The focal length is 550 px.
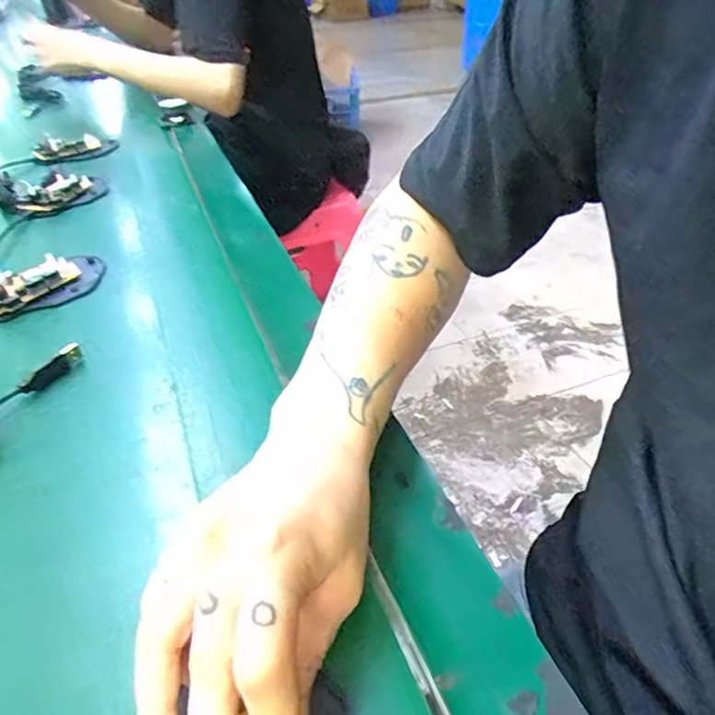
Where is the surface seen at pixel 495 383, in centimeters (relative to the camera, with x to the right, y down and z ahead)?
(37.7, 7.2, 149.6)

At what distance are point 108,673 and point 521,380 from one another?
54.36 inches

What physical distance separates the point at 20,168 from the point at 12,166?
0.018m

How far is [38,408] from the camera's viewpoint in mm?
369

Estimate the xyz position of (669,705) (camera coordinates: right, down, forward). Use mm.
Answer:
(154, 172, 270)

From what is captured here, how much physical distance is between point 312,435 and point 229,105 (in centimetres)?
94.2

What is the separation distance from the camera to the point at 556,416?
1402mm

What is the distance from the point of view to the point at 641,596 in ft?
0.964

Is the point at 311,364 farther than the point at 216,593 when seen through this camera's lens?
Yes

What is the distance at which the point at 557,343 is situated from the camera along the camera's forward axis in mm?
1630

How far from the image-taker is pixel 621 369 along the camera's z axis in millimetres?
1513

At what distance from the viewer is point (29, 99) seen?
1136 mm

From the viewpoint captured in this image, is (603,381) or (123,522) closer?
(123,522)

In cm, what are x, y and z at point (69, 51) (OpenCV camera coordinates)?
(-53.4, -56.8, 101.4)

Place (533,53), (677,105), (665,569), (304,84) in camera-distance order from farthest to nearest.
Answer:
(304,84) > (665,569) > (533,53) > (677,105)

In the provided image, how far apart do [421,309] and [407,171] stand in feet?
0.329

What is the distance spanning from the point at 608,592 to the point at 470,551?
0.104 meters

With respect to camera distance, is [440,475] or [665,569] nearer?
[665,569]

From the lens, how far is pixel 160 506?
0.302m

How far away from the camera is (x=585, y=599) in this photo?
330 mm

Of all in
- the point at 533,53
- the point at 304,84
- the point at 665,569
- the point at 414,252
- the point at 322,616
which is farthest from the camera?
the point at 304,84

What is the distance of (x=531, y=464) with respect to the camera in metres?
1.284

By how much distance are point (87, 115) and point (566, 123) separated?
52.45 inches
